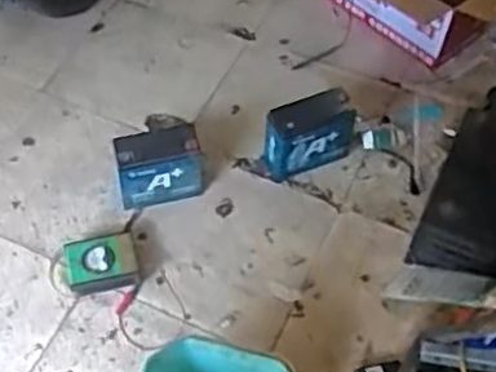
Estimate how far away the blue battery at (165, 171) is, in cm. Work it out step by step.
Edge pixels: (116, 175), (202, 154)
Real size ≈ 19.4 cm
Size in the image = sqrt((202 - 116)^2 + (175 - 154)^2) = 89 px
Focal length ≈ 760 px
Distance from the camera = focal length * real size / size in the image = 760 * 19.4 / 89 = 165.7 cm
